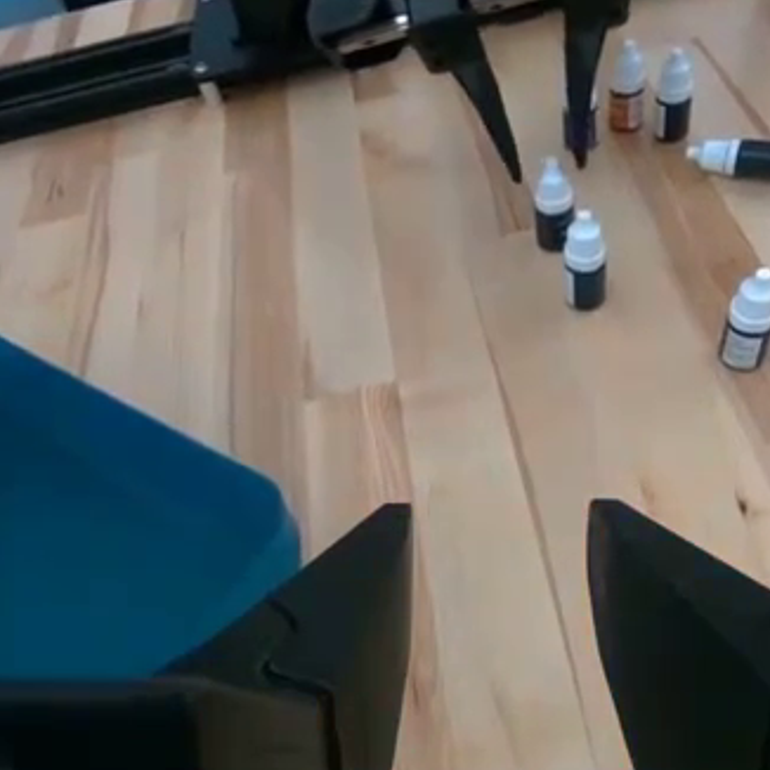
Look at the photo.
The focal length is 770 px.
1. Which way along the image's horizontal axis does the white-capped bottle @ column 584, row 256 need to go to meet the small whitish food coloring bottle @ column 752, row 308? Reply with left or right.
right
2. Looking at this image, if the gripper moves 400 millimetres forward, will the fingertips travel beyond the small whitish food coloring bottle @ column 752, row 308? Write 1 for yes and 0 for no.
1
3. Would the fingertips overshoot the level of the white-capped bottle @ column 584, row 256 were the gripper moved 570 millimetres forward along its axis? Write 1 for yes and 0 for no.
1
